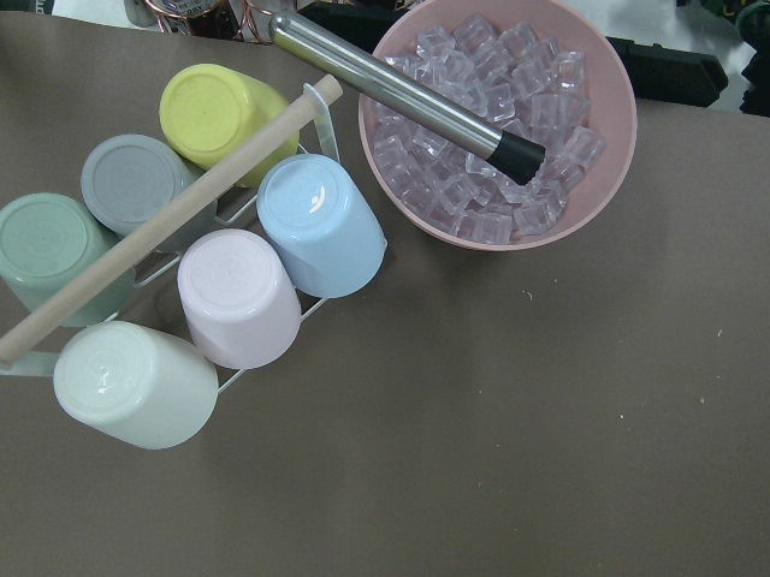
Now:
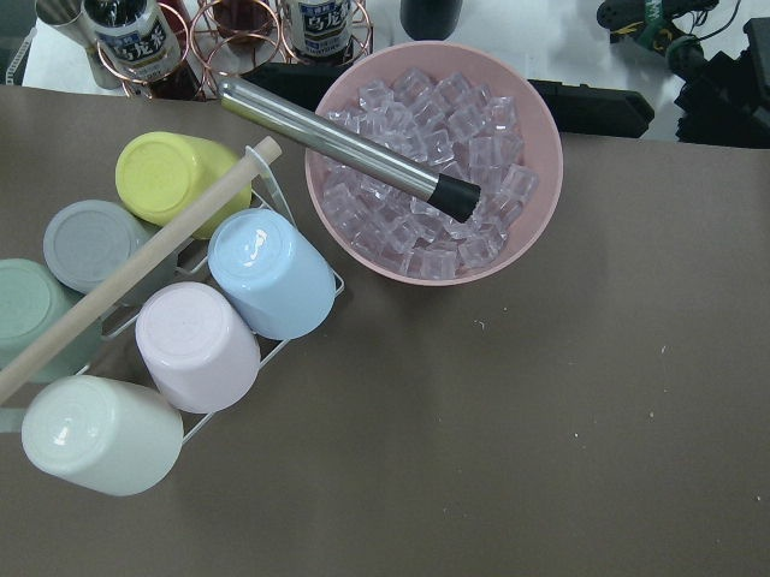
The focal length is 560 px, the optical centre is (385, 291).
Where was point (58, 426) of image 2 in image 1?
[94, 373]
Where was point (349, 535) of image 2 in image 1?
[379, 504]
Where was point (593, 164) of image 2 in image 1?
[658, 132]
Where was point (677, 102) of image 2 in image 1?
[745, 74]
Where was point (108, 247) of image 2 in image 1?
[151, 186]
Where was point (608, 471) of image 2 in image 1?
[651, 456]
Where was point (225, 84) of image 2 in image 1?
[279, 19]
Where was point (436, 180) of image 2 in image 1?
[498, 138]
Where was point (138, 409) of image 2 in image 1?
[176, 361]
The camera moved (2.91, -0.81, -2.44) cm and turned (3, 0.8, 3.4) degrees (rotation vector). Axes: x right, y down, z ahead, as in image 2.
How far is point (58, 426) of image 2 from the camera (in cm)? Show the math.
In image 1: (94, 373)
Lens distortion: small
With the camera's turn undone = (94, 373) rotated by (-3, -0.8, -3.4) degrees = (87, 422)
Shift in x = 87 − 58 = 29 px
Pixels from centre = 87 − 385 = -298 px
Depth = (focal length × move right − pixels from centre × move ahead) / shift = (560 × 2.91 − (-298) × (-2.44)) / 29 = (1629.6 − 727.12) / 29 = 902.48 / 29 = 31.1 cm
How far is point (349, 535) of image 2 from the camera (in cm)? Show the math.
In image 1: (379, 504)
Lens distortion: small
With the camera's turn undone = (379, 504) rotated by (-3, -0.8, -3.4) degrees = (385, 538)
Shift in x = 385 − 349 = 36 px
Pixels from centre = 385 − 385 = 0 px
Depth = (focal length × move right − pixels from centre × move ahead) / shift = (560 × 2.91 − 0 × (-2.44)) / 36 = (1629.6 − 0) / 36 = 1629.6 / 36 = 45.3 cm
